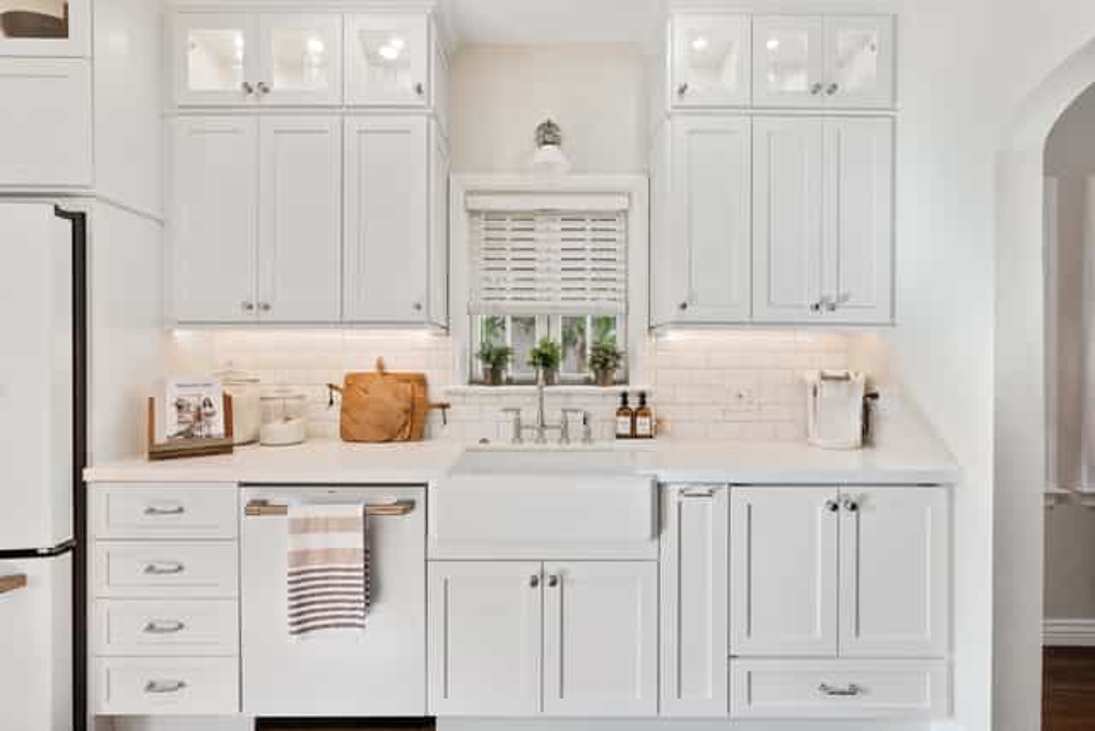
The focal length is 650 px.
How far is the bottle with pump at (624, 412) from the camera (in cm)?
290.8
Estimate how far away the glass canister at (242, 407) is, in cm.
277.0
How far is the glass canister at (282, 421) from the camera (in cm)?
289.6
